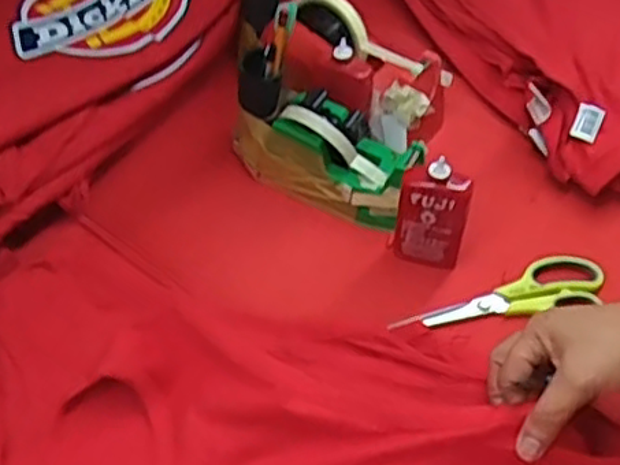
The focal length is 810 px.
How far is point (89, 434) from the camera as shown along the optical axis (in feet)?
1.910

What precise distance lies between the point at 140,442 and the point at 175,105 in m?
0.353

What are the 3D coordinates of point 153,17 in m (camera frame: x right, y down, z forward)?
(-0.156, -0.215, 0.804)

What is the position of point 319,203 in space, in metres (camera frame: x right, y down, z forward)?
(0.009, -0.027, 0.749)

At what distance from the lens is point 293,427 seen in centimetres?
57.1

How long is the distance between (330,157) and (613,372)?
0.312 m

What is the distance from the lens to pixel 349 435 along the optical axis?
0.568 m

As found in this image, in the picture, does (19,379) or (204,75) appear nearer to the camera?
(19,379)

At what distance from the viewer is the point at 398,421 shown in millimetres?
575

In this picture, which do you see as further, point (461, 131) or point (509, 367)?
point (461, 131)

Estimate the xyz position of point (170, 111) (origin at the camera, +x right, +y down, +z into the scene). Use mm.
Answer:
(-137, -119, 793)

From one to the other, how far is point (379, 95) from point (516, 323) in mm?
249

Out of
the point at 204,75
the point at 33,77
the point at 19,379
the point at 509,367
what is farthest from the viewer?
the point at 204,75

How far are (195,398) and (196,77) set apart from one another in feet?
1.154

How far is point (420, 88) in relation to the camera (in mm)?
765

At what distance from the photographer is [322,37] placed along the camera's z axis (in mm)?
786

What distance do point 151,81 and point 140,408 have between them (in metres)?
0.341

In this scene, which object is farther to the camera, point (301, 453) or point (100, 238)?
point (100, 238)

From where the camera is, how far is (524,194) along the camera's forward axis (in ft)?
2.561

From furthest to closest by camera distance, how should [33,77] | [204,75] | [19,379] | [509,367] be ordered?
1. [204,75]
2. [33,77]
3. [19,379]
4. [509,367]

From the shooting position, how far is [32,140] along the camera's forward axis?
688 millimetres

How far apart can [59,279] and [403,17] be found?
1.629ft

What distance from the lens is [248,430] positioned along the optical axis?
0.573 meters
